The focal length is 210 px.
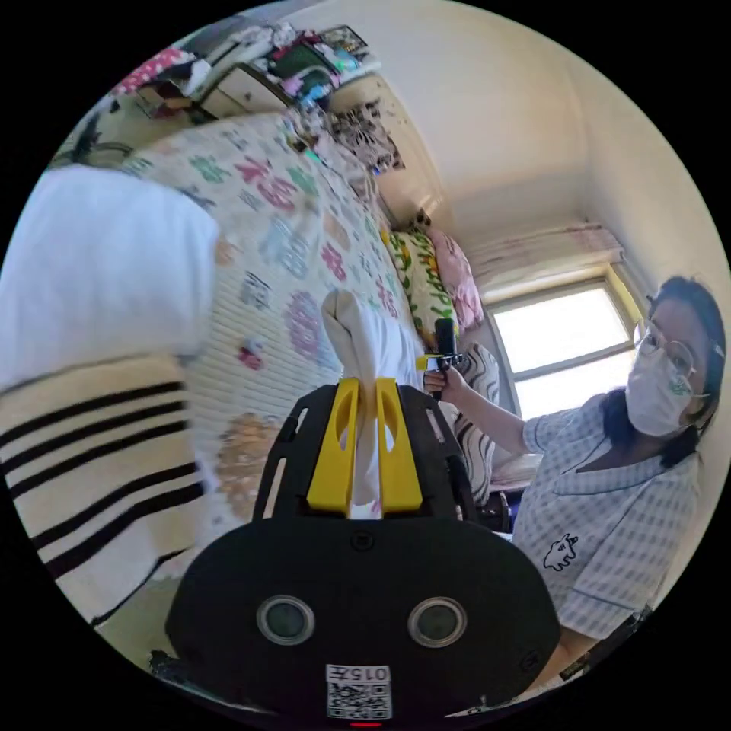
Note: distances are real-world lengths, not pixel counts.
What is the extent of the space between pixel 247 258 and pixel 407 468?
1.314ft

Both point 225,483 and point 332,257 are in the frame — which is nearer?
point 225,483

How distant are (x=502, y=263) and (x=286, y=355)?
7.266ft

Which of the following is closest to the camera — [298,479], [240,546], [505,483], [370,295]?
[240,546]

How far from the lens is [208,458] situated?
199 millimetres

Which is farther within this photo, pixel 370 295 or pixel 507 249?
pixel 507 249

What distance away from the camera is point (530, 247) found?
1.541m

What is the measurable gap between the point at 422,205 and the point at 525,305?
1411 millimetres

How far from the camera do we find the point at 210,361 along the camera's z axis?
0.231 metres

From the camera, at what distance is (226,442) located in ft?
0.746

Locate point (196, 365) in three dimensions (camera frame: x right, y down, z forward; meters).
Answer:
(-0.214, -0.009, 0.213)

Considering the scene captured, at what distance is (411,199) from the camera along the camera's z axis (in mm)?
1585

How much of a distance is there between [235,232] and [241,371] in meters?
0.255

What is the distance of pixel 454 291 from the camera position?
53.80 inches

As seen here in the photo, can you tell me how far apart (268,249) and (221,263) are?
0.406ft

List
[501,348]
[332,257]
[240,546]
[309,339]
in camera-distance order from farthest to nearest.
1. [501,348]
2. [332,257]
3. [309,339]
4. [240,546]

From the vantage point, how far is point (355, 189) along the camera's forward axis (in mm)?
1006

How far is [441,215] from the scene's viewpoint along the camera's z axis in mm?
1751

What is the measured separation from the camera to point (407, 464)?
0.074 metres

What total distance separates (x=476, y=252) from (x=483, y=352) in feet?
4.066

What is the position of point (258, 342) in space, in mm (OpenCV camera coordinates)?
(-172, -48, 303)

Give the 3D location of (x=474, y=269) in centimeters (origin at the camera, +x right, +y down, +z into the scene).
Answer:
(102.8, -101.8, 182.5)

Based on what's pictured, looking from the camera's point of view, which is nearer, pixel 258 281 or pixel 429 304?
pixel 258 281
